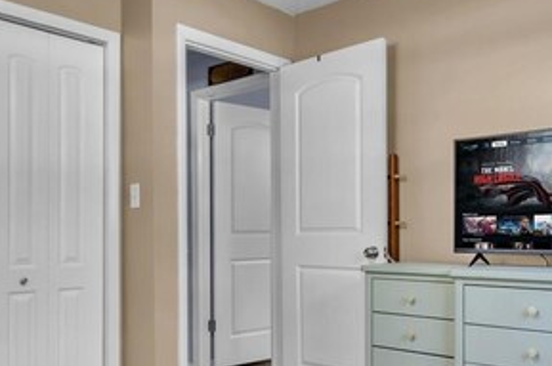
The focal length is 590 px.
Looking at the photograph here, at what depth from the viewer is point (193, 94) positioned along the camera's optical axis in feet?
15.6

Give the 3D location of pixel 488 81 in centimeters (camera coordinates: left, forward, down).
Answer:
(-109, 309, -51)

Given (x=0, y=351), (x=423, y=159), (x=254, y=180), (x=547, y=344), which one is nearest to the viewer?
(x=547, y=344)

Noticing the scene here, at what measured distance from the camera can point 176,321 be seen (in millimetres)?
3118

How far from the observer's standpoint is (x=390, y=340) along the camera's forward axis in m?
2.71

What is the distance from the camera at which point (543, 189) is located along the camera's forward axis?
257 centimetres

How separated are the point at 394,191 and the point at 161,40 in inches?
59.3

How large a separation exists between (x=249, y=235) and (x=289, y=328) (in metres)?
1.35

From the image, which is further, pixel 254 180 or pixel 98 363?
pixel 254 180

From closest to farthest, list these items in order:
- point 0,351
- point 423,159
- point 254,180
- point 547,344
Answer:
point 547,344
point 0,351
point 423,159
point 254,180

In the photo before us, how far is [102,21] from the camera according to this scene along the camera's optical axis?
10.9 feet

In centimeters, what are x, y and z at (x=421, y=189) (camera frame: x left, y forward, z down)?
(-81, 330, 5)

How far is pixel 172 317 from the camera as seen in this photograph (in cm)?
310

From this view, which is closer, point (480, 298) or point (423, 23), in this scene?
point (480, 298)

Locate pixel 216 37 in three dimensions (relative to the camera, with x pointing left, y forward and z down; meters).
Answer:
(0.34, 3.50, -0.82)

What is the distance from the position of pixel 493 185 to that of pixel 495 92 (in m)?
0.59

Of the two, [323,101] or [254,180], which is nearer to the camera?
[323,101]

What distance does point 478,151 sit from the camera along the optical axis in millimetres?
2786

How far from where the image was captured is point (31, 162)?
2.97 metres

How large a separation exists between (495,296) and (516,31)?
1.41 metres

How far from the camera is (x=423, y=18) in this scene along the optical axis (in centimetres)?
339

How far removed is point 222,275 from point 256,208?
649 millimetres

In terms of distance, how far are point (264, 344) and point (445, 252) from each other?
7.47ft
